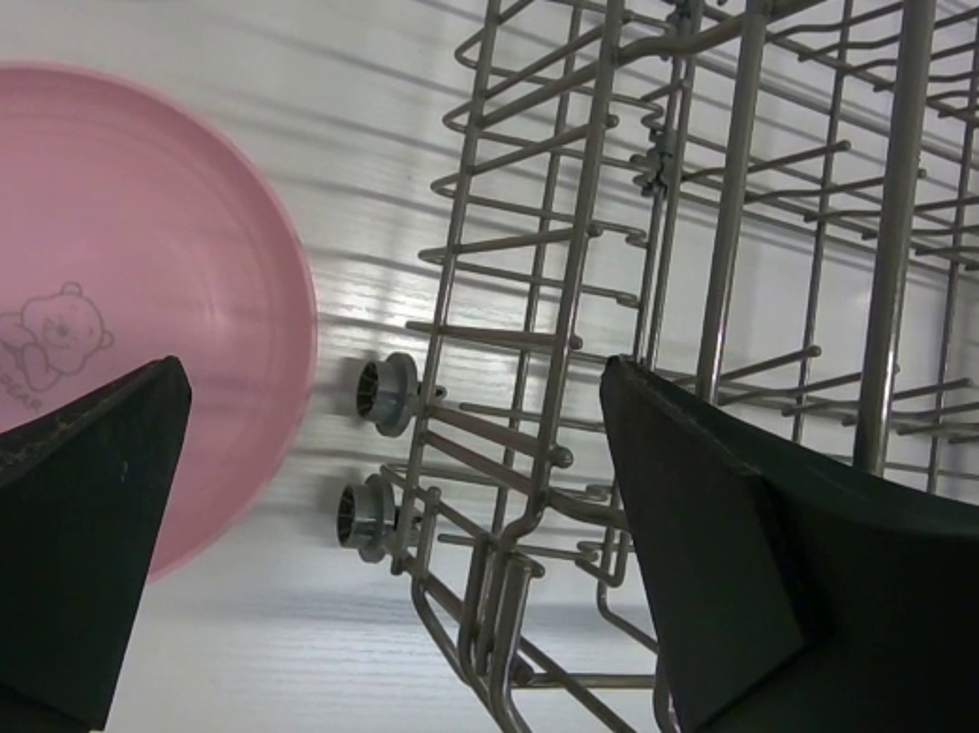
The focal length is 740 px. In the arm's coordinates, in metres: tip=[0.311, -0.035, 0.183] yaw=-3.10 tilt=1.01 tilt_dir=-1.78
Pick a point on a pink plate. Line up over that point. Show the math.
Pink plate: at (25, 301)
Spot straight below the gripper: (254, 362)
Offset right in the picture ≈ -0.086 m
Offset up in the picture ≈ 0.024 m
Picture right, in the arm's axes = (cos(yaw), sin(yaw)) = (cos(-3.10), sin(-3.10)) = (-0.999, -0.042)
Picture up, in the arm's axes = (-sin(yaw), cos(yaw)) = (0.042, -0.999)
Move = offset right × picture right + offset up × picture up = -0.086 × (-0.999, -0.042) + 0.024 × (0.042, -0.999) = (0.087, -0.020) m
Target = tip + move = (0.311, -0.035) + (0.087, -0.020) = (0.398, -0.055) m
Length of the move = √(0.087² + (-0.020)²) = 0.089 m
Lined up before moving (within 0.02 m)? 0.089 ≥ 0.02, so no
